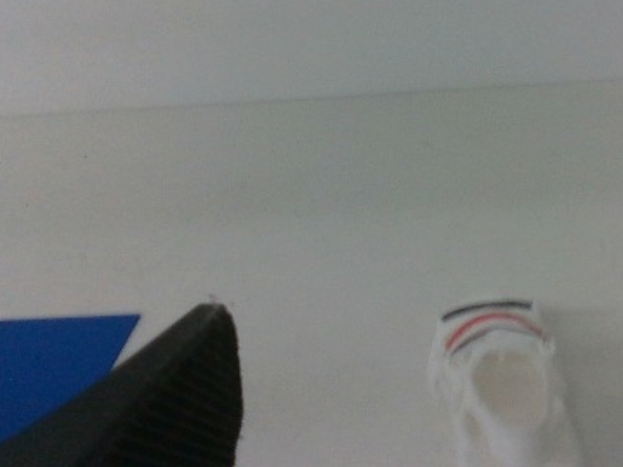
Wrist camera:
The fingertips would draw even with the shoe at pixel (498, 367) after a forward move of 15.7cm.
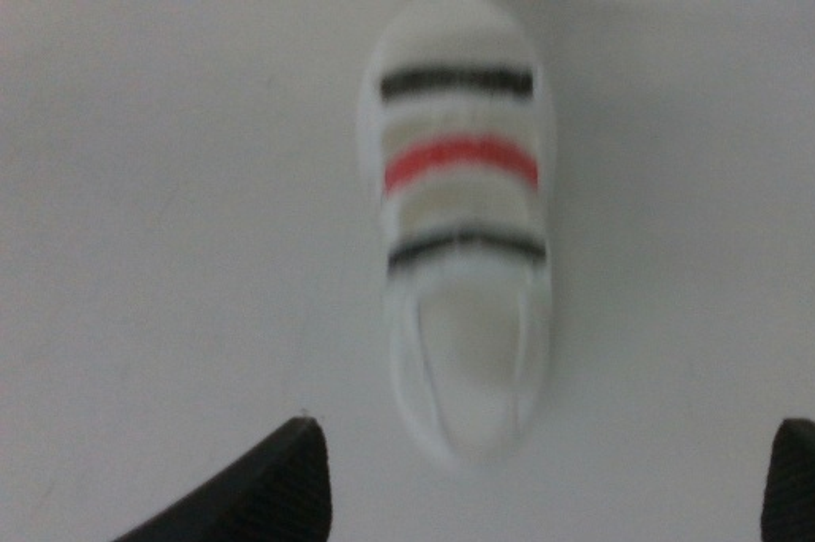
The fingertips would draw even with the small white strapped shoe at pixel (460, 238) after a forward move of 6.9cm.
